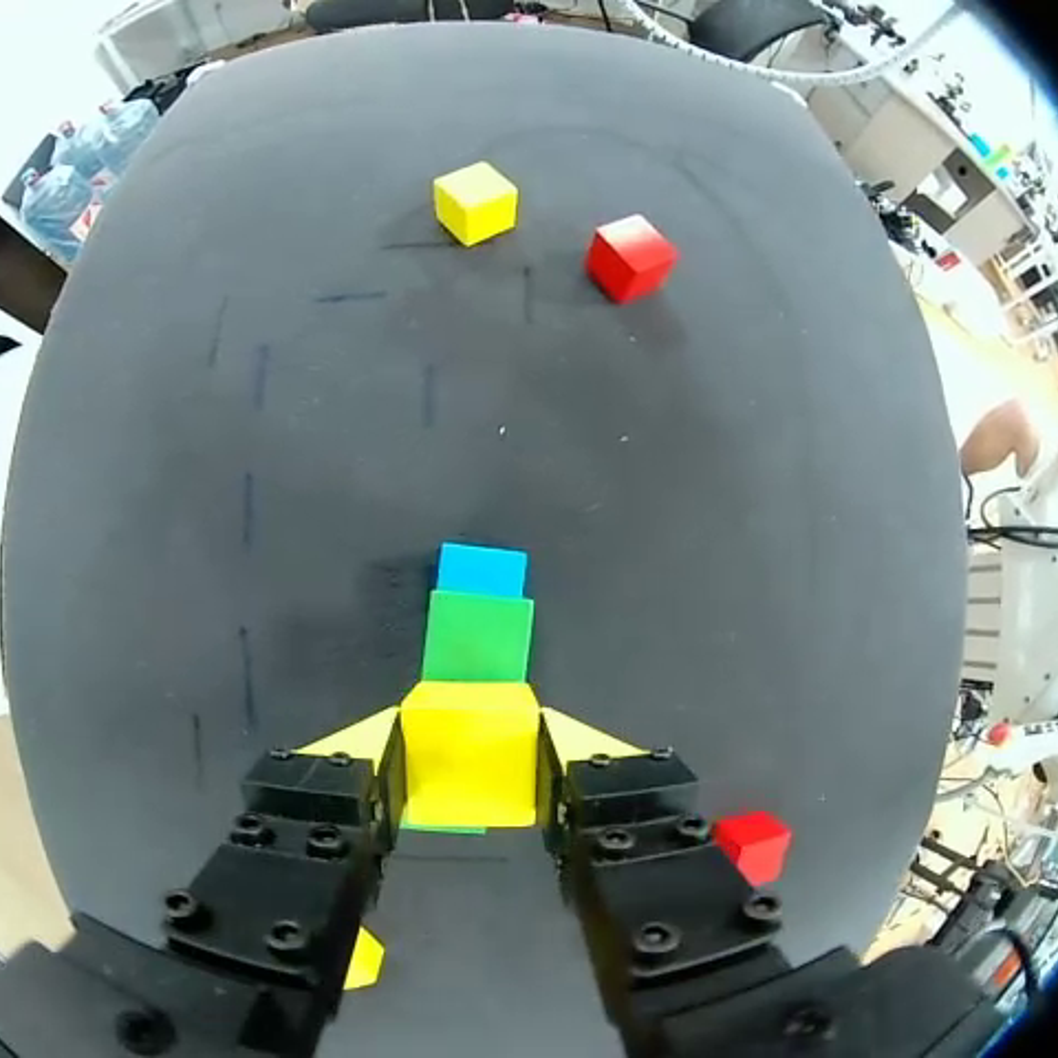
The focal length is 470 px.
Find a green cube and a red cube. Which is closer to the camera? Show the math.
Green cube: pixel (479, 633), depth ≈ 13.1 cm
Red cube: pixel (631, 258), depth ≈ 17.3 cm
Comparison: 13.1 < 17.3
Answer: green cube
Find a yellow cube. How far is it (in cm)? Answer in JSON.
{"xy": [474, 199], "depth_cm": 17.7}
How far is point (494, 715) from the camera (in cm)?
10.2
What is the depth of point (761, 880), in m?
0.14
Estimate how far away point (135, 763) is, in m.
0.18
